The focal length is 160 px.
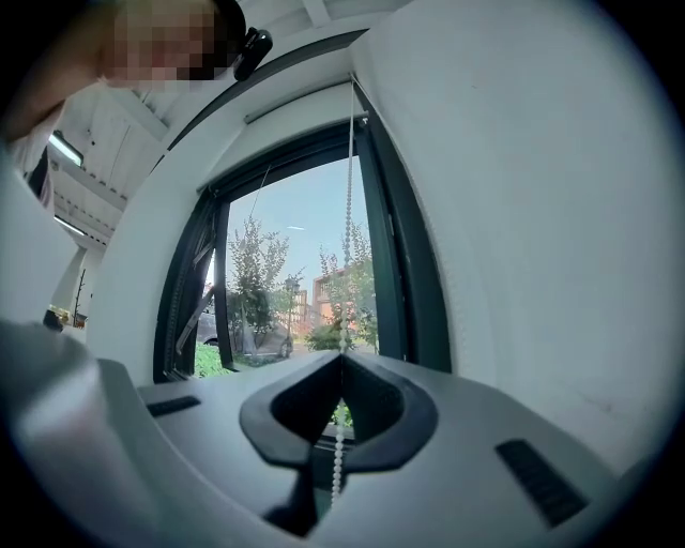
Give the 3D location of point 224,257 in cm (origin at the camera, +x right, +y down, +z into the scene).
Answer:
(-51.2, -5.5, 60.7)

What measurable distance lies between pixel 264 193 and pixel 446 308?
723mm

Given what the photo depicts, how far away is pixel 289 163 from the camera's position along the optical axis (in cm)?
49.3

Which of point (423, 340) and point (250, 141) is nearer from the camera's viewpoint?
point (423, 340)

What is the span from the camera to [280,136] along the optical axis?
438 mm

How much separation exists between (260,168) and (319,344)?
644 mm

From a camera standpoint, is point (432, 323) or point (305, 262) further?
point (305, 262)

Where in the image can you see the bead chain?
(348, 215)

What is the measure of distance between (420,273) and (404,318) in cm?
6.7

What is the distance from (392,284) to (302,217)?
1.356 ft

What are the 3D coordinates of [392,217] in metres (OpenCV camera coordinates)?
(0.084, -0.089, 0.260)

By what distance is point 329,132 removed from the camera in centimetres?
41.8

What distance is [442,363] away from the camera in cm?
14.2

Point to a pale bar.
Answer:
(305, 106)

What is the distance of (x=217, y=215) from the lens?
603 millimetres

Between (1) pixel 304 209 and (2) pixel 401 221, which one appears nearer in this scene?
(2) pixel 401 221

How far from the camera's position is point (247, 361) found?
0.520 m

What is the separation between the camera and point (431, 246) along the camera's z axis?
0.619 ft

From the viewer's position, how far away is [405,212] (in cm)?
21.9
